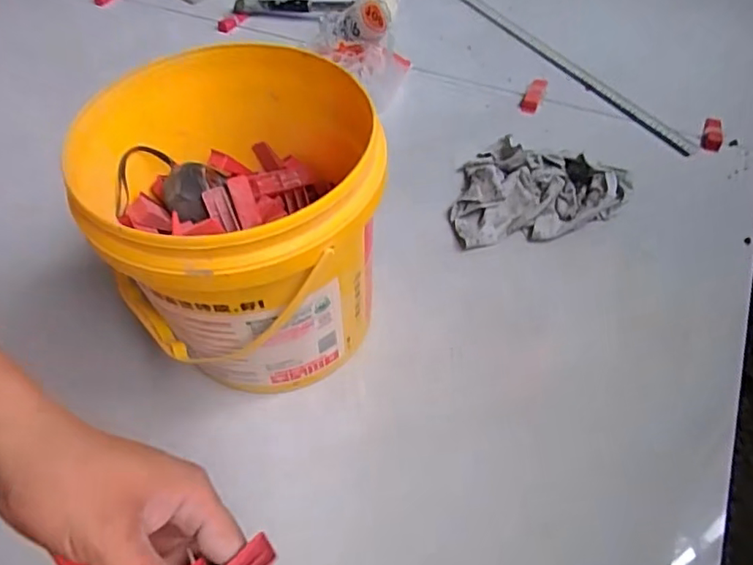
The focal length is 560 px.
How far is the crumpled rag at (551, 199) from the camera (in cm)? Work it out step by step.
Opposite edges: (449, 208), (632, 188)
Real span ≈ 23.8 cm
Apparent span = √((632 - 449)² + (208 - 188)²) = 184 px
Distance from the camera = focal length × real span / apparent span = 560 × 23.8 / 184 = 72.4 cm
